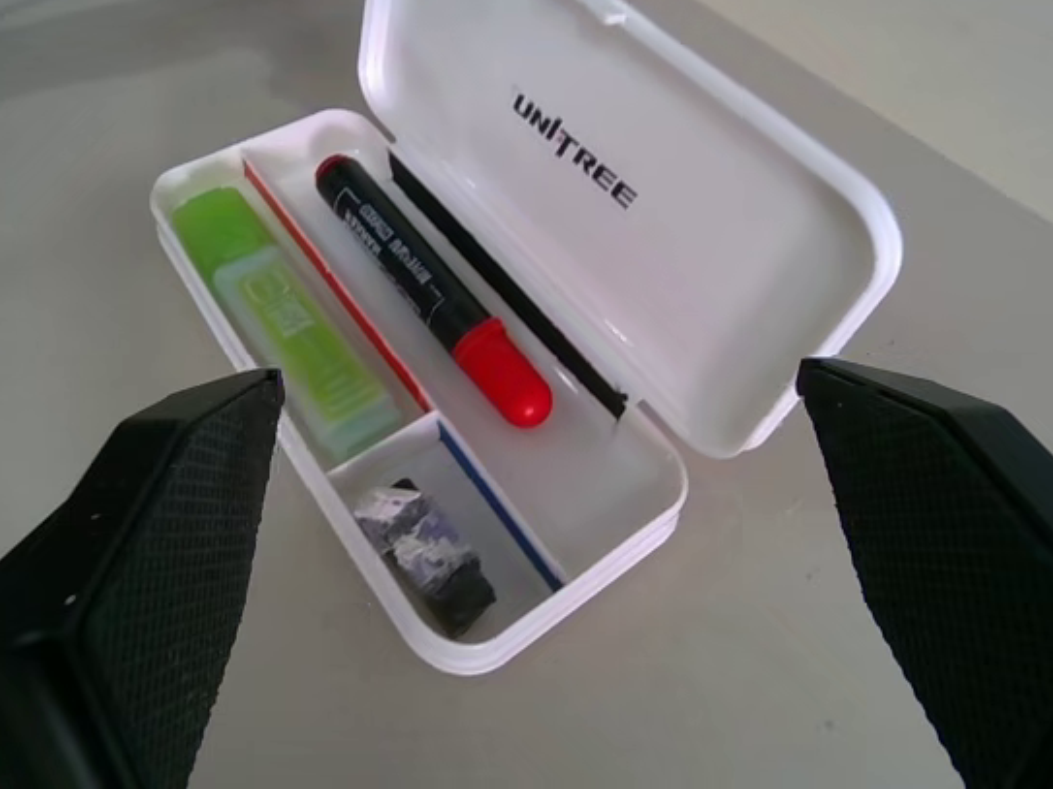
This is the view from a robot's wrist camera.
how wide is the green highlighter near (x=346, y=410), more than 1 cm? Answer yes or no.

yes

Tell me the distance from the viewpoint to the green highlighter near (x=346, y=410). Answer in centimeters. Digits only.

24

